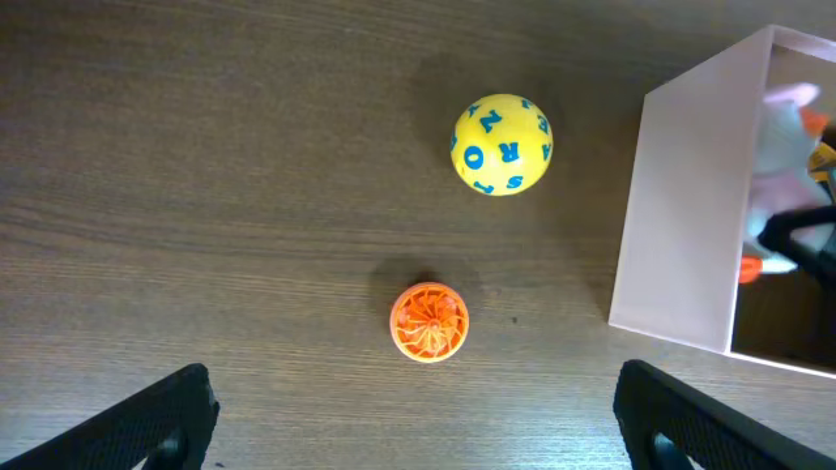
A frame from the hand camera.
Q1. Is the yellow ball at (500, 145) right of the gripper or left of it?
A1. That's right.

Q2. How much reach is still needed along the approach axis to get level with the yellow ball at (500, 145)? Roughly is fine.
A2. Close to 0.18 m.

